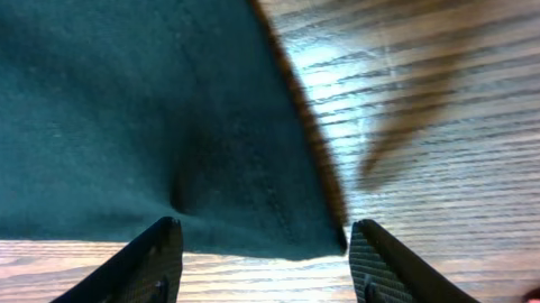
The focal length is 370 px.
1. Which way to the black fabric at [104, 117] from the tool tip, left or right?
left
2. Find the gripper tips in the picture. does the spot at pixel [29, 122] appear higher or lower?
higher
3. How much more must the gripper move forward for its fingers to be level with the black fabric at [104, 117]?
1.8 cm
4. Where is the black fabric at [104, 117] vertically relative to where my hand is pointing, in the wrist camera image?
up 2.6 cm
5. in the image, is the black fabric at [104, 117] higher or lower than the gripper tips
higher
